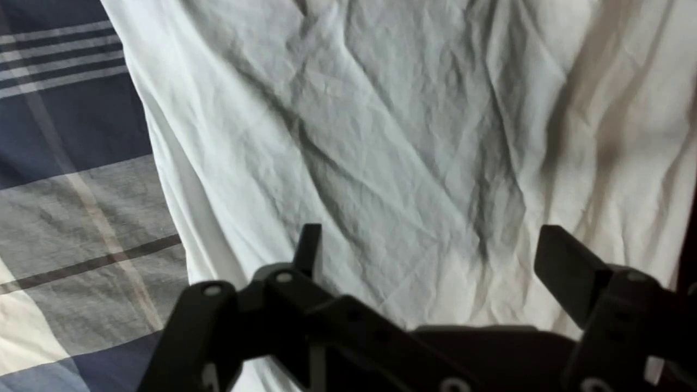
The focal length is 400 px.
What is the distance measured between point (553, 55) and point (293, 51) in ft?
0.488

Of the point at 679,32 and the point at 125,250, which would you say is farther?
the point at 125,250

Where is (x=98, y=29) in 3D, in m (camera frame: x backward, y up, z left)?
(-0.278, 0.117, 0.175)

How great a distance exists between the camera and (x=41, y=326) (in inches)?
13.28

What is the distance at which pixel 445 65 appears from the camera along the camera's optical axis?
0.734 feet

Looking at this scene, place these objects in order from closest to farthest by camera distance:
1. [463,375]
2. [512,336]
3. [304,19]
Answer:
[463,375], [512,336], [304,19]

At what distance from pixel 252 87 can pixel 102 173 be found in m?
0.170

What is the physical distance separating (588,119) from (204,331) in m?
0.250

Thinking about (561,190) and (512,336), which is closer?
(512,336)

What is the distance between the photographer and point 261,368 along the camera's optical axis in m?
0.275

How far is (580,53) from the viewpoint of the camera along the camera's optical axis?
0.769 ft

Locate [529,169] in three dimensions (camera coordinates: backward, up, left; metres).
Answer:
(-0.246, 0.018, -0.109)

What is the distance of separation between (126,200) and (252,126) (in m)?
0.163

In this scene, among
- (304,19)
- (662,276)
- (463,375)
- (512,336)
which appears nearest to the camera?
(463,375)

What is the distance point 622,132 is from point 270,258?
23.7 cm

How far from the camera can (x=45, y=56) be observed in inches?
10.82

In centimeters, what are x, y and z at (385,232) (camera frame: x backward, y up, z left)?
(-24.6, -2.1, -2.1)

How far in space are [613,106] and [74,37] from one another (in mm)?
360

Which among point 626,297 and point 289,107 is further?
point 289,107

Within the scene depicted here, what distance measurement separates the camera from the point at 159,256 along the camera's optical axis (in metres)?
0.344

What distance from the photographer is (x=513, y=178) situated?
0.246 meters

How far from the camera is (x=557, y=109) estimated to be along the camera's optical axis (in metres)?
0.240

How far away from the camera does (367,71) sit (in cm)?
22.0
